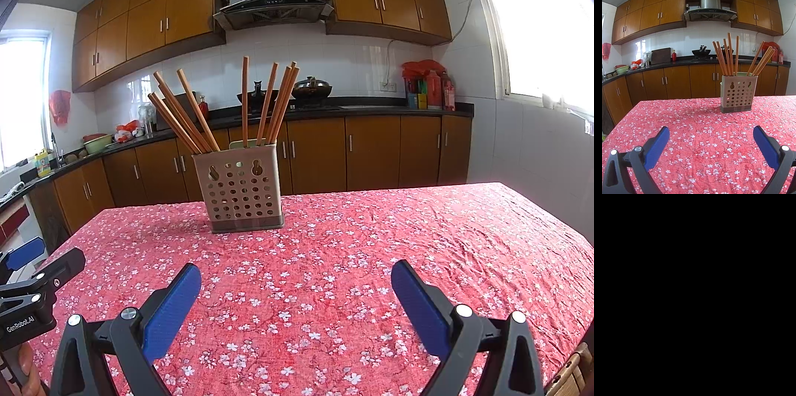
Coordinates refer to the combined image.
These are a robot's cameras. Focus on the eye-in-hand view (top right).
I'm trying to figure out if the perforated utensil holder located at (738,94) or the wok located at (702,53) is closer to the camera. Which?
the perforated utensil holder
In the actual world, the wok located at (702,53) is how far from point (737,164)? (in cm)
~155.0 cm
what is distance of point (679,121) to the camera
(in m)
~0.343 m
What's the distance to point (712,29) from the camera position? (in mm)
~1651 mm
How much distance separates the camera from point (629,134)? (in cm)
~26.9 cm
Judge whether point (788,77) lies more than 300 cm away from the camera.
no
